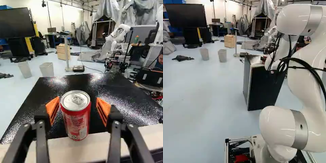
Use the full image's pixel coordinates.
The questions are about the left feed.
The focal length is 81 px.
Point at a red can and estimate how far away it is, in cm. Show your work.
Pixel: (76, 119)
Edge pixels: (64, 118), (90, 112)
Size in the image = sqrt((90 - 64)^2 + (118 - 112)^2) = 27 px
Physical size: about 5.0 cm
Distance = focal length * physical size / size in the image = 81 * 5.0 / 27 = 15.0 cm
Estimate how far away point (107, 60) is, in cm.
213.5
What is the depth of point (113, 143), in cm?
9.0
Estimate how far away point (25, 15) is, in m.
2.64
